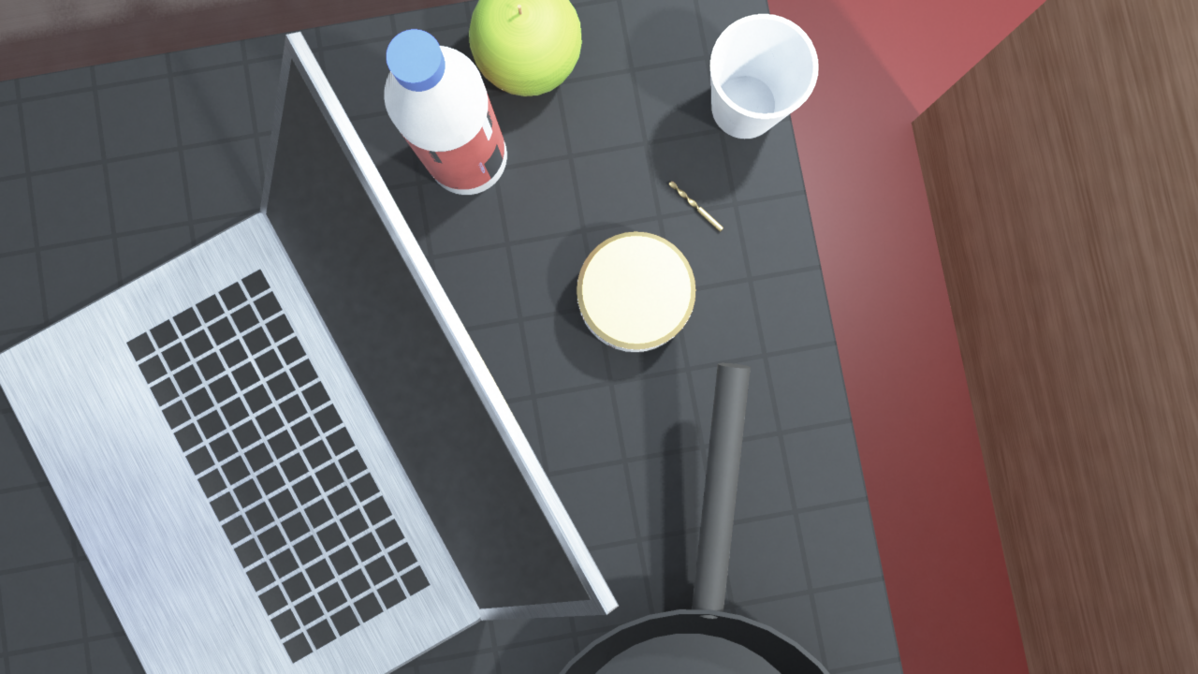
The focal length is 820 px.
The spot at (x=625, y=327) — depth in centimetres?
58.4 centimetres
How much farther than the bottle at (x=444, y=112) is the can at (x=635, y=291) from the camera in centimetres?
10.2 centimetres
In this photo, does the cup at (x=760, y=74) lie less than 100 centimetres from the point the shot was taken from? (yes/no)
Yes
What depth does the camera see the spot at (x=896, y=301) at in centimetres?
122.6 centimetres
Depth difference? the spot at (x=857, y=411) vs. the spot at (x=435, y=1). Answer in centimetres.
16.4 centimetres
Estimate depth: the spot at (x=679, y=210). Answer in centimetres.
62.6 centimetres
